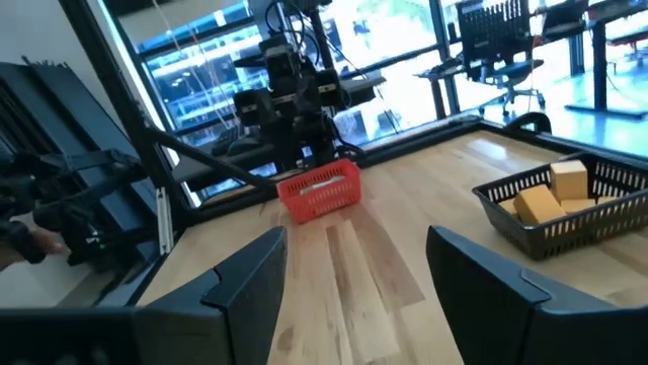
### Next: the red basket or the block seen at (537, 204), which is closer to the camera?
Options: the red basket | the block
the block

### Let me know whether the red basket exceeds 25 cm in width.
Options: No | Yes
No

